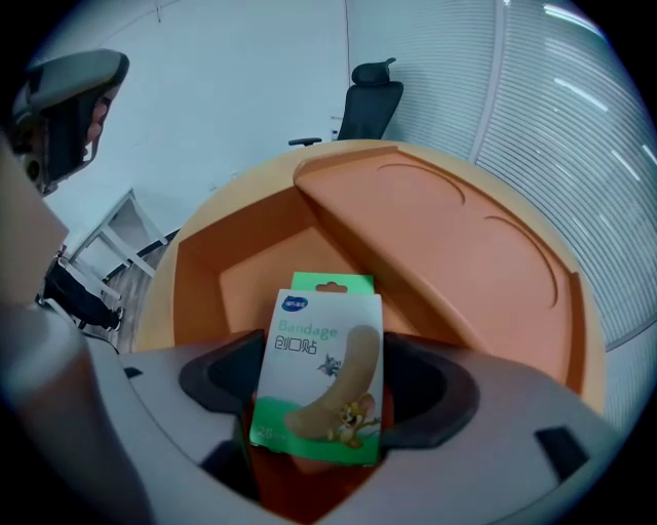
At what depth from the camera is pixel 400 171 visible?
13.5 cm

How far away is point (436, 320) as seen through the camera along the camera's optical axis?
67 mm

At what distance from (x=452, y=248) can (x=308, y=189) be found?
0.11 m

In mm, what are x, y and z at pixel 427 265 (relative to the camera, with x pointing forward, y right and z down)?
(74, 52, 4)

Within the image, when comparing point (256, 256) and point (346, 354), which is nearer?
point (346, 354)

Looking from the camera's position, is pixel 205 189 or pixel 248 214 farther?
pixel 205 189

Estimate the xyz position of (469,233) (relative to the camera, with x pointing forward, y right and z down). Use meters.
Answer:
(0.084, 0.097, -0.017)

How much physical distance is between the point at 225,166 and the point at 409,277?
1850 millimetres

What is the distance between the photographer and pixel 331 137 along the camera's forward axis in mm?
1231

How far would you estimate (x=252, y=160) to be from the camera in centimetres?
132.0

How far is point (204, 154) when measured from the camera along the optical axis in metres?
1.07

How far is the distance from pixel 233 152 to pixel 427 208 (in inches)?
69.63

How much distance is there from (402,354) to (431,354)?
15mm

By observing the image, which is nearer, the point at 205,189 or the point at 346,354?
the point at 346,354

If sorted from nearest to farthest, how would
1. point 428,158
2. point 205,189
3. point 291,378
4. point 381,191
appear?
point 291,378 < point 381,191 < point 428,158 < point 205,189

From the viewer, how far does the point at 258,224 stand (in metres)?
0.14

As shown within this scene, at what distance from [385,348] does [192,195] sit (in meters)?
2.08

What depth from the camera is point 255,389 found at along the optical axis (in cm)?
6.5

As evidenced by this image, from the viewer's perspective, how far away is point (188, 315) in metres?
0.09

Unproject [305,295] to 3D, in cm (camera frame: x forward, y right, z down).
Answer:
(9.5, -1.4, 2.3)

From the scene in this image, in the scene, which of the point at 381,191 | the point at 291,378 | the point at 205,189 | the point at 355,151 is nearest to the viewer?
the point at 291,378

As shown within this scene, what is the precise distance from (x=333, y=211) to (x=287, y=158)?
0.37 m

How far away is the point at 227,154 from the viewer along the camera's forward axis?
1.18 metres
